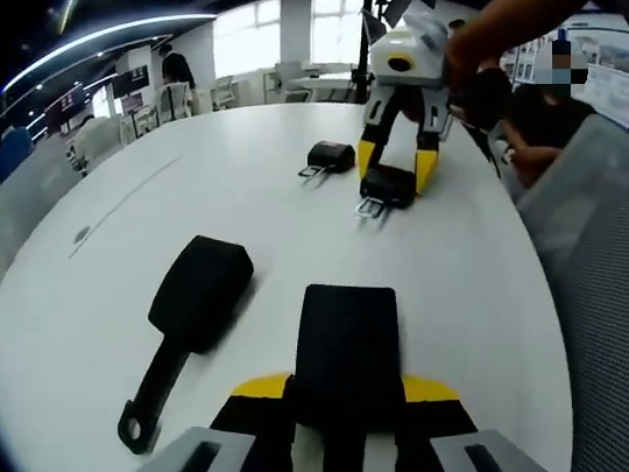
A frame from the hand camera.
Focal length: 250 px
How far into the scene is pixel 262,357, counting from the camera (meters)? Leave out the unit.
0.130

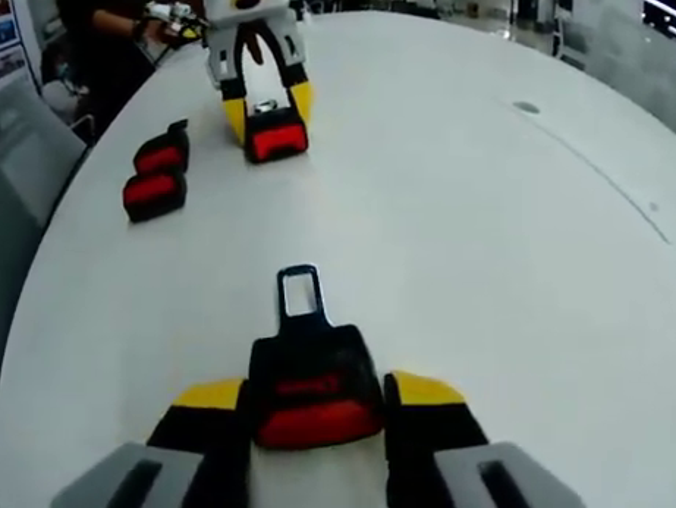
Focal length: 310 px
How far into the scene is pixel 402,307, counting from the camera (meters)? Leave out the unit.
0.155

